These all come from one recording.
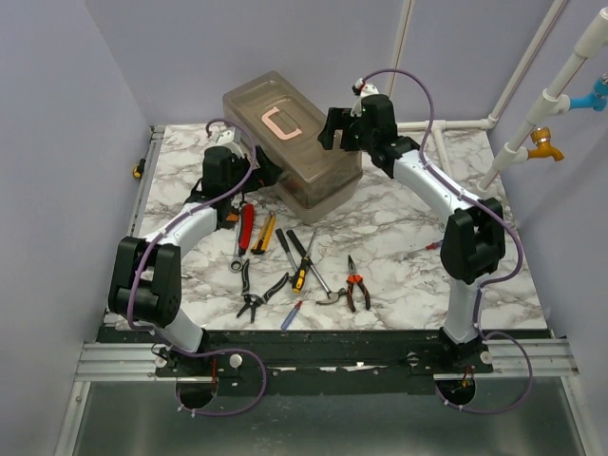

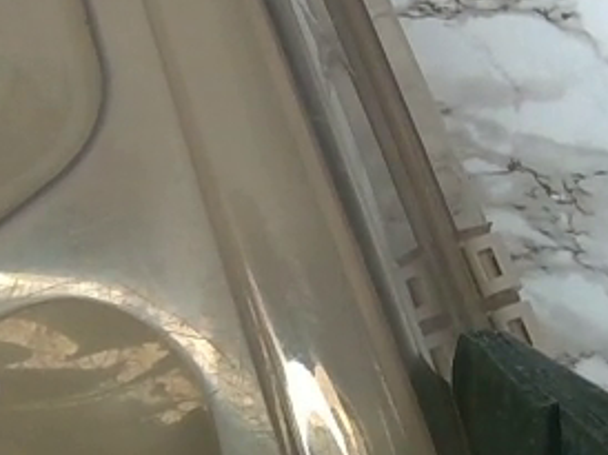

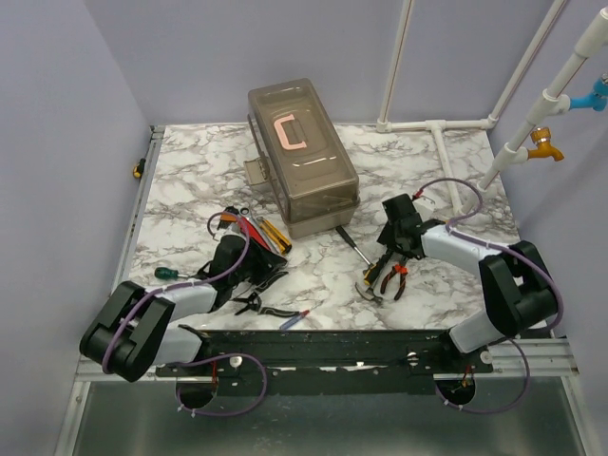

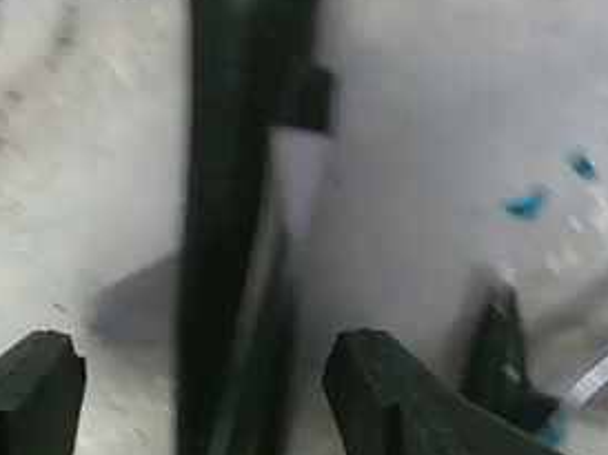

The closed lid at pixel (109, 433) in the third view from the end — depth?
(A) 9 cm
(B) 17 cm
B
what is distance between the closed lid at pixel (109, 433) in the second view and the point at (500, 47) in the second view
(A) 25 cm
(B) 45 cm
A
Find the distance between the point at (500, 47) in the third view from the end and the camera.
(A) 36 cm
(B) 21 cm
A
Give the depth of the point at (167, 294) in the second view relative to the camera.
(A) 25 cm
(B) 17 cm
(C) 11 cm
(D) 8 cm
B
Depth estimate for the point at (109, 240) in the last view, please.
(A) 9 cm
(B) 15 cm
B
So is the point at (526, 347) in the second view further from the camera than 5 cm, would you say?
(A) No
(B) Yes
B
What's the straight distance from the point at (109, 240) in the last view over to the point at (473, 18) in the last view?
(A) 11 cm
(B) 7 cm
B
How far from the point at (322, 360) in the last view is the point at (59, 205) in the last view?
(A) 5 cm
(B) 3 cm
A
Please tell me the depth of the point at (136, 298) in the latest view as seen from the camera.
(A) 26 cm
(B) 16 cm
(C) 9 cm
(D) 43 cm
B
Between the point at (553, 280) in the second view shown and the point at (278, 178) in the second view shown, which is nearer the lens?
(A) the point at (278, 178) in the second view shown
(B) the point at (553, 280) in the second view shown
A
